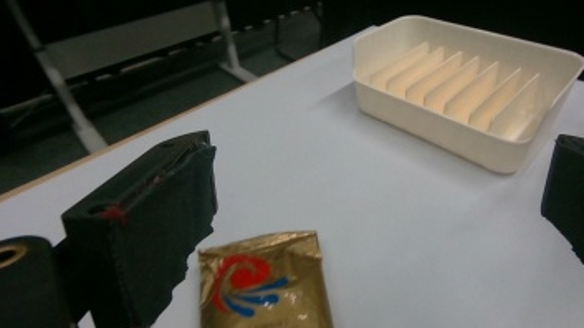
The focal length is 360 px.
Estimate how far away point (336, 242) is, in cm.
31.3
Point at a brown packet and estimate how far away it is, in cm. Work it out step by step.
Pixel: (263, 289)
Opposite edges: (201, 289), (323, 282)
Span in pixels = sqrt((323 - 201)^2 + (289 - 282)^2) = 122 px
Real span: about 9.0 cm
Depth = focal length * real span / span in pixels = 360 * 9.0 / 122 = 26.6 cm
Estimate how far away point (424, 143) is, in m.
0.419
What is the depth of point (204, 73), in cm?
200.0
